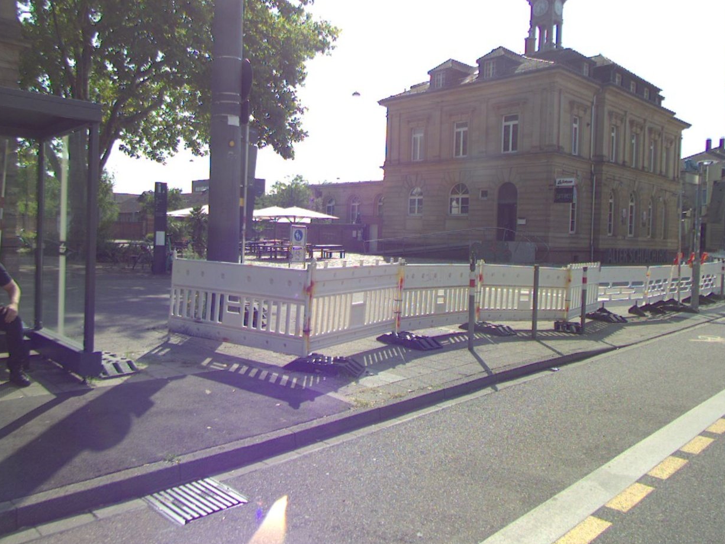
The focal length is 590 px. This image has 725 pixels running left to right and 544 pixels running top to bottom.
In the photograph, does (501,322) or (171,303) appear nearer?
(171,303)

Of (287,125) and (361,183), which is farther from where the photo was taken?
(361,183)

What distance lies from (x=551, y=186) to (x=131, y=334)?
2902cm

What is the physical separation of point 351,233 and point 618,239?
1764 centimetres

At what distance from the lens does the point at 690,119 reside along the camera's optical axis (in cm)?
4649

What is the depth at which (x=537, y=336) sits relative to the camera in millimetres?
9312

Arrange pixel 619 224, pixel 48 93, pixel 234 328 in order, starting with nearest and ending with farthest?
1. pixel 48 93
2. pixel 234 328
3. pixel 619 224

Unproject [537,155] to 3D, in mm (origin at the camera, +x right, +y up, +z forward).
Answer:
(9757, 6359, 34085)

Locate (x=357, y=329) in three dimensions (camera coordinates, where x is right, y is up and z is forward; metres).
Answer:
(-0.09, -0.69, 7.41)

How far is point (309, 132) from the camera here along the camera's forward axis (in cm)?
2200

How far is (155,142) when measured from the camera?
32.8 metres

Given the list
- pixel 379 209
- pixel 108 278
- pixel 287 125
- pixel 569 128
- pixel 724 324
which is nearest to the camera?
pixel 724 324

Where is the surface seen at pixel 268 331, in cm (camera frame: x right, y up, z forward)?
(-132, -80, 816)

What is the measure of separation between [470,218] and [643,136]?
13.7 meters

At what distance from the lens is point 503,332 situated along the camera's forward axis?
938cm

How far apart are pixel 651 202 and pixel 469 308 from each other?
36977 mm

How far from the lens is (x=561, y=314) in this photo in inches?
434

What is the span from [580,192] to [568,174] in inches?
92.3

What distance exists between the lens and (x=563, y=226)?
33.9 metres

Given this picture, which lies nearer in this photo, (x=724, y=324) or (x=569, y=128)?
(x=724, y=324)

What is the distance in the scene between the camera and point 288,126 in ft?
72.7

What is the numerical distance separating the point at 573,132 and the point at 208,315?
3157 cm

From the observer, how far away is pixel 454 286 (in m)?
9.28
